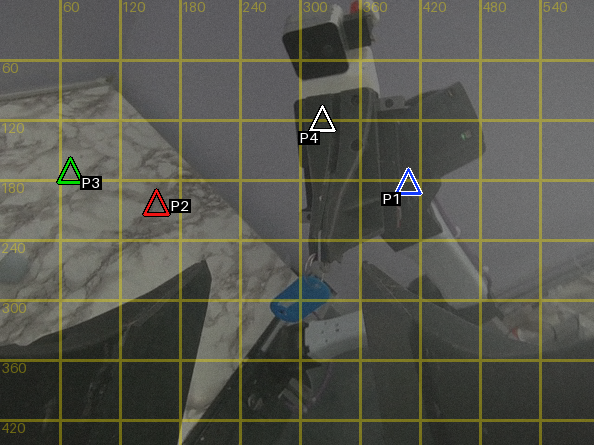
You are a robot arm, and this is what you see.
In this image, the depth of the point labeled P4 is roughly 252 mm.
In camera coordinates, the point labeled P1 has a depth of 356 mm.
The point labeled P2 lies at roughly 819 mm from the camera.
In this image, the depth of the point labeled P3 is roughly 730 mm.
